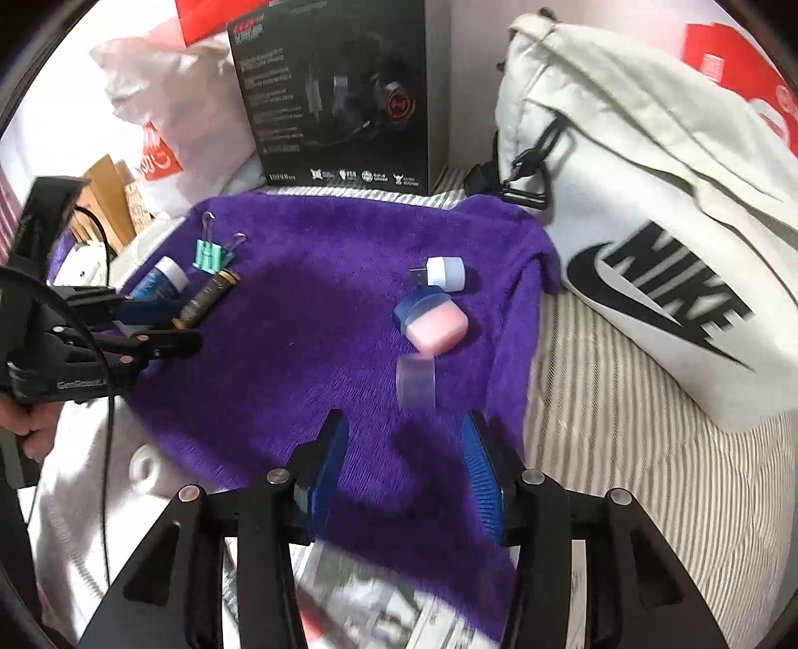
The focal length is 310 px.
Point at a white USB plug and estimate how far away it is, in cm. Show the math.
Pixel: (442, 272)
Edge pixels: (410, 274), (465, 274)
Span in pixels = 465 - 410 = 55 px
Actual span ≈ 3.5 cm
Distance from the camera = focal length × actual span / span in pixels = 310 × 3.5 / 55 = 19.7 cm
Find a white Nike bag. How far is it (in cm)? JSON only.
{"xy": [649, 225], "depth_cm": 11.6}
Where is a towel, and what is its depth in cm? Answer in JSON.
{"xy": [308, 310], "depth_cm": 19.9}
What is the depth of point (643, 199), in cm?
11.4
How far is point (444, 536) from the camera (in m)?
0.118
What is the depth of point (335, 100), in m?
0.219
